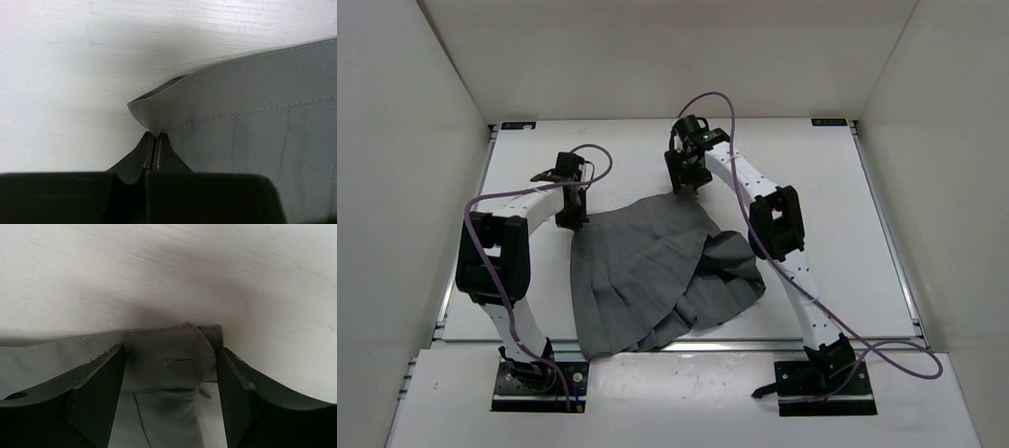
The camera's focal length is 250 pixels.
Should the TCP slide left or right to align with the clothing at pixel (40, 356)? Left
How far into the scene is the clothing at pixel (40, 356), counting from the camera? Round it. 6 in
